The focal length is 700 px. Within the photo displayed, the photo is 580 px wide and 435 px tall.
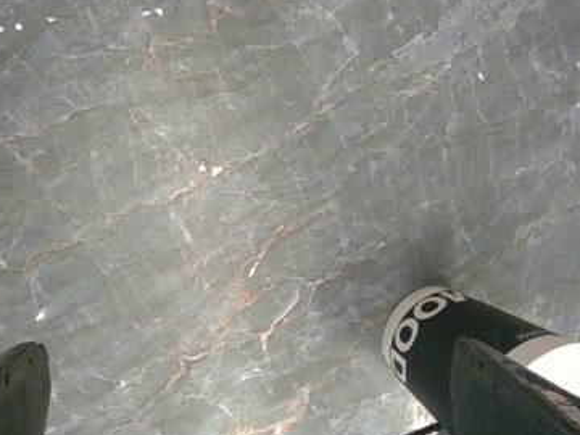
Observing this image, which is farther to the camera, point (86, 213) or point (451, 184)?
point (451, 184)

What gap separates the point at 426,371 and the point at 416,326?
3.0 centimetres

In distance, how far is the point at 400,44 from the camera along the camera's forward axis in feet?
1.23

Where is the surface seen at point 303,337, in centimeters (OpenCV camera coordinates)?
(0.7, 7.0, 40.0)

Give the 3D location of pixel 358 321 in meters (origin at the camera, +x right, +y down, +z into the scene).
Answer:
(0.040, 0.062, 0.414)

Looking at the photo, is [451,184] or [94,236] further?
[451,184]

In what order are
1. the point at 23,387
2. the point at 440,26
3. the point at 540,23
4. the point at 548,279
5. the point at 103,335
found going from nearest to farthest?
the point at 23,387 < the point at 103,335 < the point at 440,26 < the point at 540,23 < the point at 548,279

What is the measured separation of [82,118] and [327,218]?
142 millimetres

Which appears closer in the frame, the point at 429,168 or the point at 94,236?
the point at 94,236

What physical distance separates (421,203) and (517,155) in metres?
0.07

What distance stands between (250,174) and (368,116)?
0.237ft

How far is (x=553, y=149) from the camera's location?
442mm

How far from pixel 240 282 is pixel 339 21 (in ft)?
0.47

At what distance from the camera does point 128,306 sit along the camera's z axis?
0.35 meters

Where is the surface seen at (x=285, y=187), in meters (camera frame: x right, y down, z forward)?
(-0.003, -0.015, 0.368)

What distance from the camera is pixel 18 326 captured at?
12.78 inches

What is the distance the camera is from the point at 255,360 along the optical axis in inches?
15.36

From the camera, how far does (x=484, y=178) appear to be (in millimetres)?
425

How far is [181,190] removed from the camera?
343 millimetres

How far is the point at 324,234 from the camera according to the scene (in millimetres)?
387

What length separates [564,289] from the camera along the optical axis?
48.5 centimetres

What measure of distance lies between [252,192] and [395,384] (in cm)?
16.9

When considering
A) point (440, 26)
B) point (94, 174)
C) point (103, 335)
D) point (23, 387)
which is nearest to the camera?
point (23, 387)
